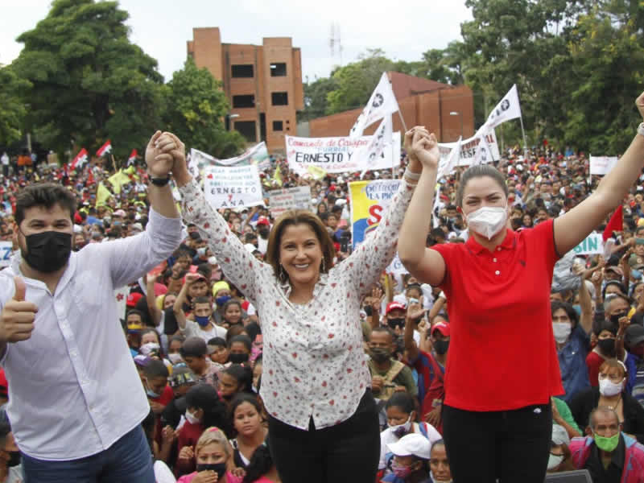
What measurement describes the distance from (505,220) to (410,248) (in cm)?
37

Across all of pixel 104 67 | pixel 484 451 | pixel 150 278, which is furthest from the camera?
pixel 104 67

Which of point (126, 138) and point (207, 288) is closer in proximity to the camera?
point (207, 288)

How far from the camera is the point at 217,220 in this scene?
2.82 metres

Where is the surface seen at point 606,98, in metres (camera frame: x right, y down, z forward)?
(11.15, -5.60, 29.97)

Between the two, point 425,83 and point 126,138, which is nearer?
point 126,138

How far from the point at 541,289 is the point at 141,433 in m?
1.47

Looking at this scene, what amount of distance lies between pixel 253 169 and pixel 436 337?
826cm

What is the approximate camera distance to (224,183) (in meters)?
13.5

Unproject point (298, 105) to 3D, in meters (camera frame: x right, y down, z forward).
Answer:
(-2.14, -12.41, 70.72)

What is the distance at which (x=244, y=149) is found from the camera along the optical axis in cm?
5968

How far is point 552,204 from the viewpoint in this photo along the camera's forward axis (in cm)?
1565

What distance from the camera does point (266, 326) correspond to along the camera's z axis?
2.72 metres

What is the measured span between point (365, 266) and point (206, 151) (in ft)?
169

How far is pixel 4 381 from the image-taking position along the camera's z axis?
512cm

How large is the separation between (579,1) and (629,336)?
3388cm

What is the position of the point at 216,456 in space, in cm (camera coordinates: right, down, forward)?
(-59, 121, 438)

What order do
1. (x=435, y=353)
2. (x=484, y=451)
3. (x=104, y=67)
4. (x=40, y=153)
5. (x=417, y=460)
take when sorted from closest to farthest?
(x=484, y=451)
(x=417, y=460)
(x=435, y=353)
(x=104, y=67)
(x=40, y=153)

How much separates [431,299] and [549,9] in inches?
1232

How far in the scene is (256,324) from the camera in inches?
266

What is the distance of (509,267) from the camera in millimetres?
2490

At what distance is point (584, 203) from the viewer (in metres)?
2.46

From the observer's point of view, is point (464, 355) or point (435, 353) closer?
point (464, 355)
